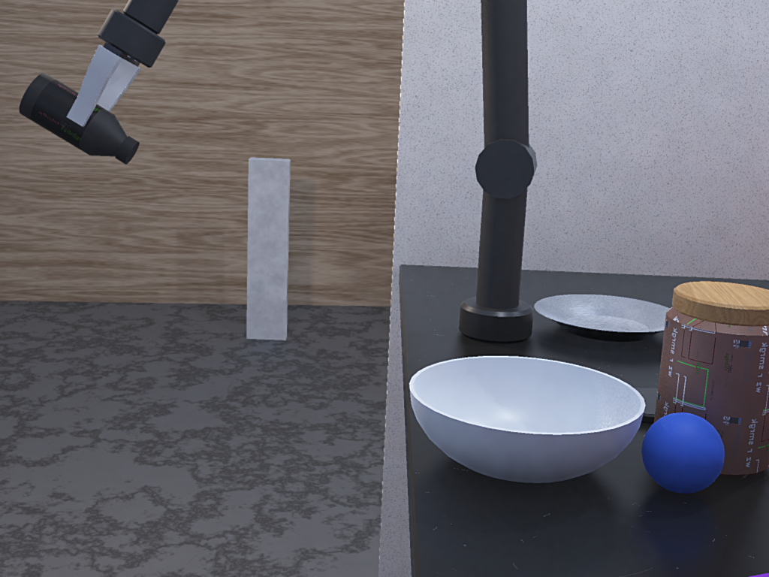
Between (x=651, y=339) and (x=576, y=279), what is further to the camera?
(x=576, y=279)

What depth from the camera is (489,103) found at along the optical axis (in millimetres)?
1025

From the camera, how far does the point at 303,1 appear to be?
3.599 metres

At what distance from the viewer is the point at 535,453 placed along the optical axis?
660 millimetres

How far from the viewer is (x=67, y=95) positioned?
3.651 ft

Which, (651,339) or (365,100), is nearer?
(651,339)

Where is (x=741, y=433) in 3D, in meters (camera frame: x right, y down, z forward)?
(0.260, 0.105, 0.722)

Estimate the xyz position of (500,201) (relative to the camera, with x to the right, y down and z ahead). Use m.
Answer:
(0.121, -0.091, 1.039)

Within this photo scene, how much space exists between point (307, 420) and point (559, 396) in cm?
190.4

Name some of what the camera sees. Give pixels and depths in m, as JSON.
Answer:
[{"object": "jar", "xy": [720, 368], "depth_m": 0.714}, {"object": "bowl", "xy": [525, 408], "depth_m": 0.810}]

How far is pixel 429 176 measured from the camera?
1.410 metres

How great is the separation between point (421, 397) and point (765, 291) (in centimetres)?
27.4

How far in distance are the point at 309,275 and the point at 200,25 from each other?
39.54 inches

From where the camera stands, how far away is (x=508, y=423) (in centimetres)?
80.2

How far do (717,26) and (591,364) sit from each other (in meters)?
0.617

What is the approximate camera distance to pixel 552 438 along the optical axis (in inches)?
25.81

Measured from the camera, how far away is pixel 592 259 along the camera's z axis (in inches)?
56.55

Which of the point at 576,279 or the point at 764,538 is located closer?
the point at 764,538
